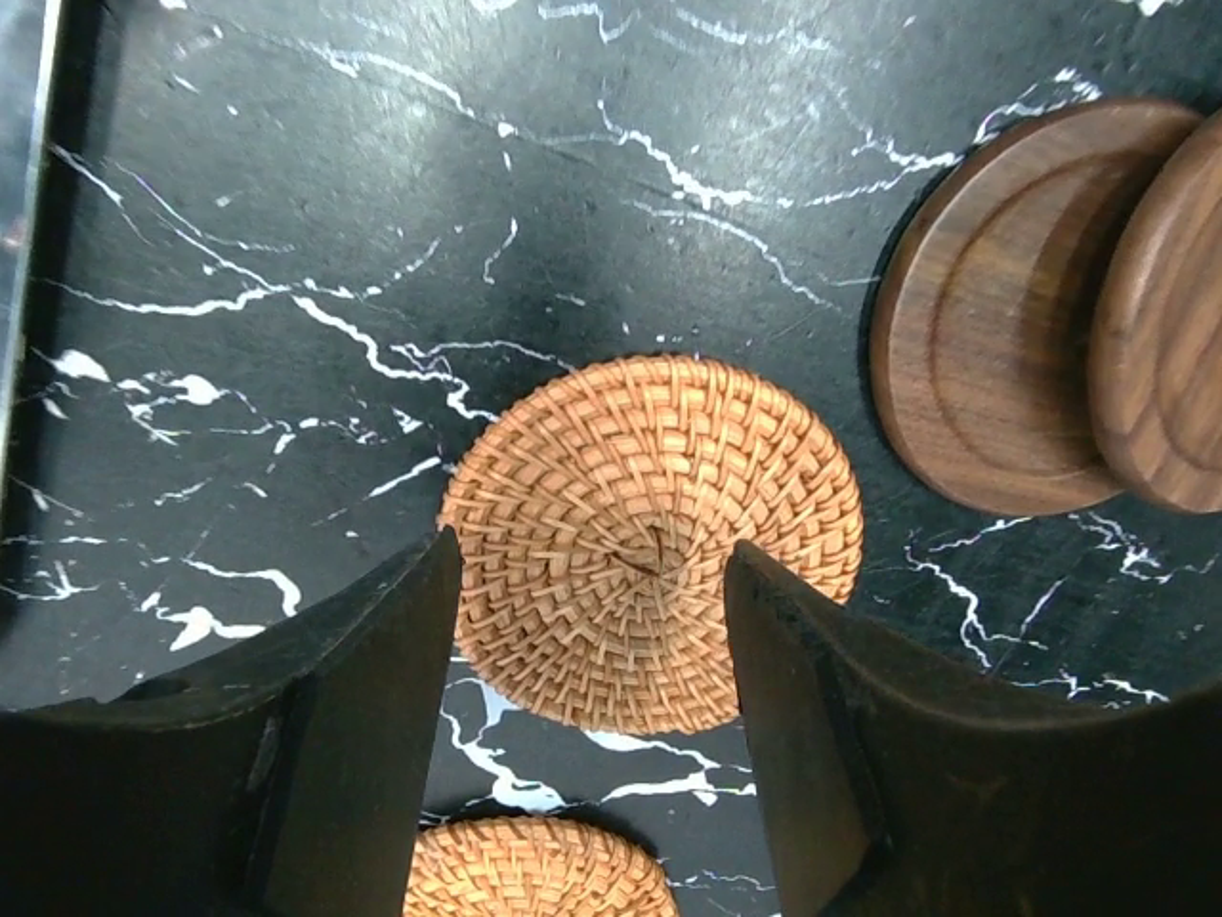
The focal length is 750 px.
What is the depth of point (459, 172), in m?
0.141
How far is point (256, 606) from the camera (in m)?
0.170
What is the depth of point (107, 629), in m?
0.168
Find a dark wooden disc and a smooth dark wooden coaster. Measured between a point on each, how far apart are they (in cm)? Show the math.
Dark wooden disc: at (1156, 342), depth: about 14.2 cm
Smooth dark wooden coaster: at (999, 266), depth: about 15.3 cm
Gap in the image plane: about 3.0 cm
Depth gap = 15.3 - 14.2 = 1.1 cm
Total distance = sqrt(gap in the image plane^2 + depth gap^2) = sqrt(3.0^2 + 1.1^2) = 3.2 cm
